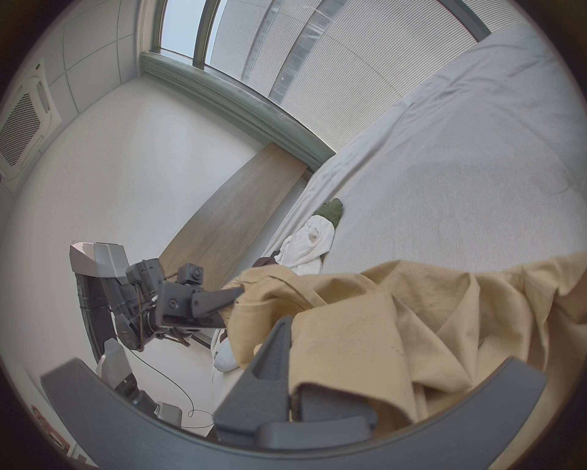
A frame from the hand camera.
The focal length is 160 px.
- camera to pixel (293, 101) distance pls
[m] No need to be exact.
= 1.04
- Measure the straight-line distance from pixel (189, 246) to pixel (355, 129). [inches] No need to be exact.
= 54
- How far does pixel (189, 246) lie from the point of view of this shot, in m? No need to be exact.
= 0.81
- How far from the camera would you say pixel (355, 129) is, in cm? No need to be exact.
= 100
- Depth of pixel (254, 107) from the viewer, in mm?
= 1012
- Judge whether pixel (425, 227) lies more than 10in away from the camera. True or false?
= False
